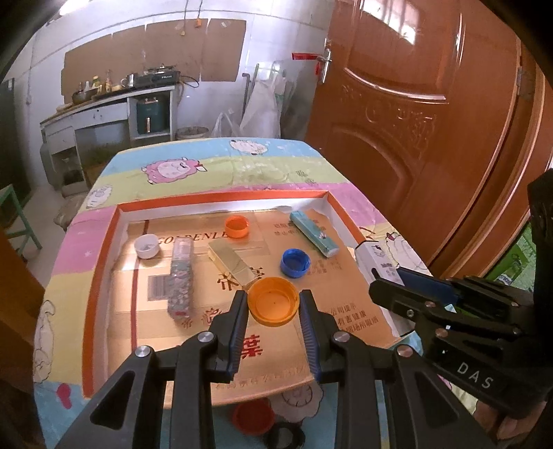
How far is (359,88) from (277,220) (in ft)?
2.250

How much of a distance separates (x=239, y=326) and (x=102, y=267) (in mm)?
175

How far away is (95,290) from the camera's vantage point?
14.1 cm

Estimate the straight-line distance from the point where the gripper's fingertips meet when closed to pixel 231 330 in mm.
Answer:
51

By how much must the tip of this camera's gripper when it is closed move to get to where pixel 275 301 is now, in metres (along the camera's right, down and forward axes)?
(0.001, 0.000, -0.010)

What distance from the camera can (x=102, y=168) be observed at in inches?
46.78

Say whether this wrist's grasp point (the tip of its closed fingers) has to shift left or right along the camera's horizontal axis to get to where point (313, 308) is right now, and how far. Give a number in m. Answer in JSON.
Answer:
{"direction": "right", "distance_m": 0.019}

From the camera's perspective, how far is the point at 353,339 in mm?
75

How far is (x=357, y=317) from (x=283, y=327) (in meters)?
0.079

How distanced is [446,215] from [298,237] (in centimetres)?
45.0

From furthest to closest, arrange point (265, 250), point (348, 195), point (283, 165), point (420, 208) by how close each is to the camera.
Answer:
1. point (420, 208)
2. point (283, 165)
3. point (348, 195)
4. point (265, 250)

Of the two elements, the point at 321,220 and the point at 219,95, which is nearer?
the point at 321,220

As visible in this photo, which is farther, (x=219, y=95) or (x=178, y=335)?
(x=219, y=95)

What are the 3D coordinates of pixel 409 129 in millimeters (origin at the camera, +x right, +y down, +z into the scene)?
(391, -328, 463)

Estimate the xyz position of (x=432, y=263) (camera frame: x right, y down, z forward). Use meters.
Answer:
(0.478, 0.066, 0.511)

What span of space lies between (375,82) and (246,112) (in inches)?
41.38

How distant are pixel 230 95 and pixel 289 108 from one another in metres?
0.612

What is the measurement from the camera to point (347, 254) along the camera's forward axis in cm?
25.3

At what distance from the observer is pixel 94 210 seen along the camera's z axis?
0.793ft

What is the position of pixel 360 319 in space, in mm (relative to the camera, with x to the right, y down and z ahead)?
(88, 80, 196)

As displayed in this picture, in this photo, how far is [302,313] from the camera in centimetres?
10.3

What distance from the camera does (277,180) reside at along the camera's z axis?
1.212ft

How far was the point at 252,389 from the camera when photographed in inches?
5.37

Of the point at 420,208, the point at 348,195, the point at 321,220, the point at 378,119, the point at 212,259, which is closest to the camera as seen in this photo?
the point at 212,259

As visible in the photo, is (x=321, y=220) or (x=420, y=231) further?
(x=420, y=231)

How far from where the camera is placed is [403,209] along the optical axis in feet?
1.816

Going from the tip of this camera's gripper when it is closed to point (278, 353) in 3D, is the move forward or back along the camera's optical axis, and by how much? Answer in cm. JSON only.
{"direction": "forward", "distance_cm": 3.2}
